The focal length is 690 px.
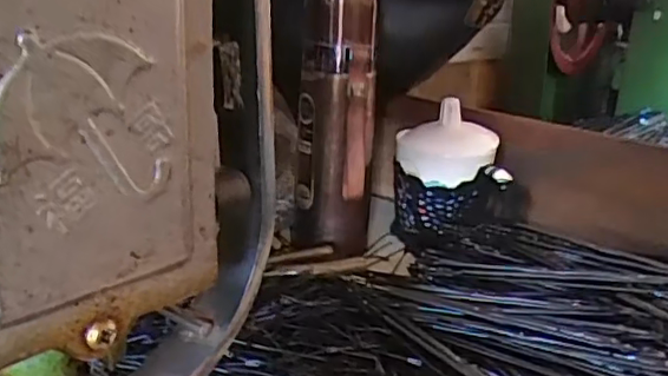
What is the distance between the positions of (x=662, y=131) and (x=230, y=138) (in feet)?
2.609

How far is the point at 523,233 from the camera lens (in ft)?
1.852

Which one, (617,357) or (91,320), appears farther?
(617,357)

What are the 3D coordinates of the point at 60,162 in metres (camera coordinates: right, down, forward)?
(-0.069, -0.006, 0.176)

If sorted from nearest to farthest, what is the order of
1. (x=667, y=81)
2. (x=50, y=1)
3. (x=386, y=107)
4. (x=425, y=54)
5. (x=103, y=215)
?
1. (x=50, y=1)
2. (x=103, y=215)
3. (x=425, y=54)
4. (x=386, y=107)
5. (x=667, y=81)

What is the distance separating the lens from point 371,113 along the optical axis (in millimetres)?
585

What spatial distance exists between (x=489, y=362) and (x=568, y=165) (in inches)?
10.16

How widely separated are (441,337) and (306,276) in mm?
104

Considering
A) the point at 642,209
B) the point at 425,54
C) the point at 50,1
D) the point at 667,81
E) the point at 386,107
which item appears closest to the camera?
the point at 50,1

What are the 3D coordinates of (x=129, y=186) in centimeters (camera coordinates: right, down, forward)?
(-5.7, 0.0, 19.3)

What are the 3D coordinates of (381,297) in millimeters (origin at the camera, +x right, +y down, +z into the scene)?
(33, 76, 471)

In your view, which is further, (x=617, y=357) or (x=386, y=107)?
(x=386, y=107)

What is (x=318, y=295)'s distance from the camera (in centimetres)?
45.3

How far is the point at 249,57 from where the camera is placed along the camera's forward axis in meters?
0.256

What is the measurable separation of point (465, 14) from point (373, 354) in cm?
34.3

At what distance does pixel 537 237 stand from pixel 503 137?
0.120m

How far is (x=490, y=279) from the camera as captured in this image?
1.661 ft

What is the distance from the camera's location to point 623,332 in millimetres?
422

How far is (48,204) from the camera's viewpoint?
0.578 feet

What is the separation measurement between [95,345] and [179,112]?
7.3 cm

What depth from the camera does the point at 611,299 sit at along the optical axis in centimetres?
46.6

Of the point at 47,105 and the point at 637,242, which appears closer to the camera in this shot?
the point at 47,105

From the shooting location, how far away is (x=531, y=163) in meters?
0.628
